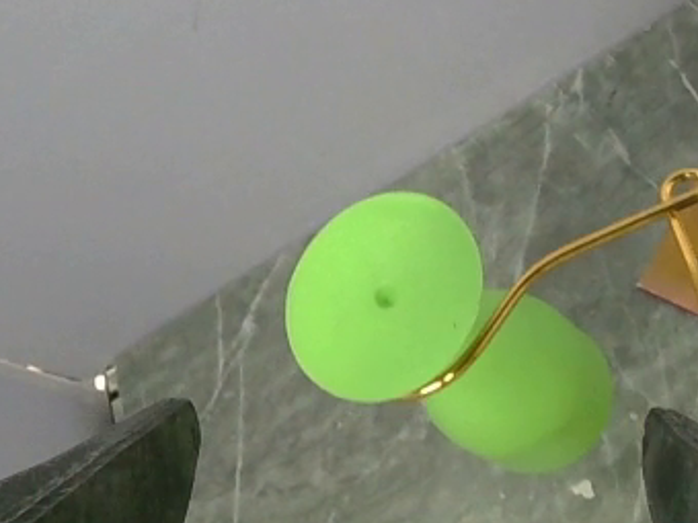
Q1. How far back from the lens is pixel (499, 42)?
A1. 21.2 inches

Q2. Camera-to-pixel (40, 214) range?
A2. 21.3 inches

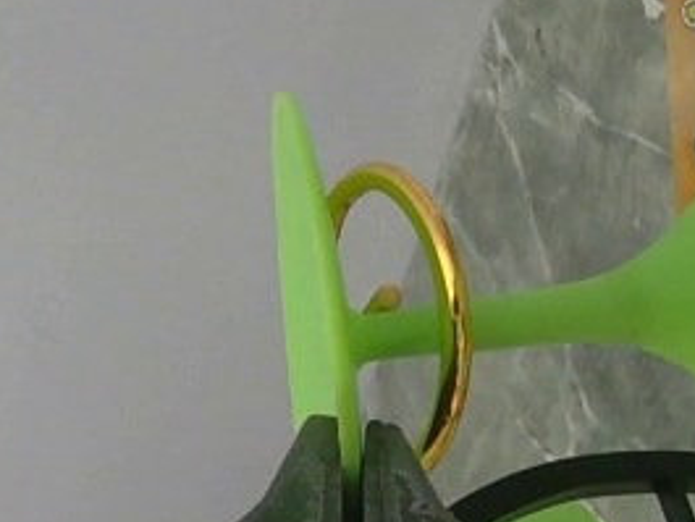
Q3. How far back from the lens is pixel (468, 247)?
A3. 21.9 inches

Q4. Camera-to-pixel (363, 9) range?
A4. 19.0 inches

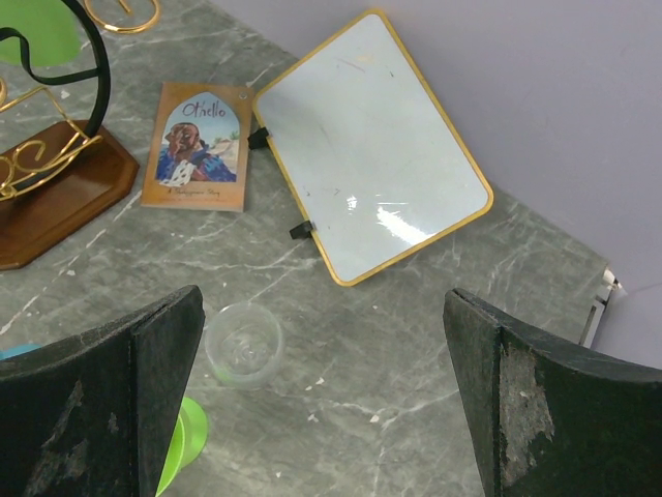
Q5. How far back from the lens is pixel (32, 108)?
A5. 21.2 inches

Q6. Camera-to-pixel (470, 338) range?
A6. 4.8 inches

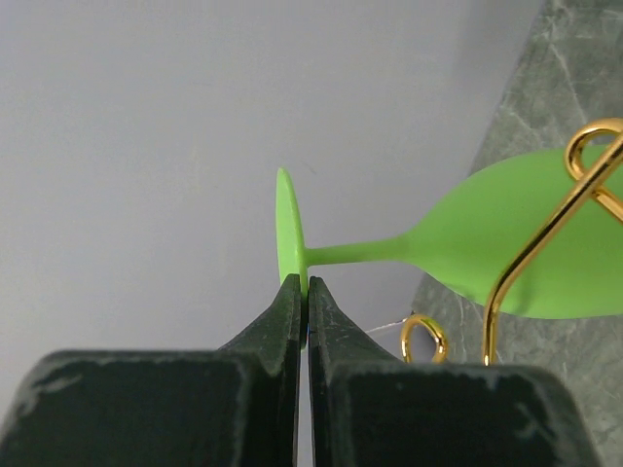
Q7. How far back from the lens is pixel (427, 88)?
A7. 14.7 inches

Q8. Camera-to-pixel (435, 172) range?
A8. 17.8 inches

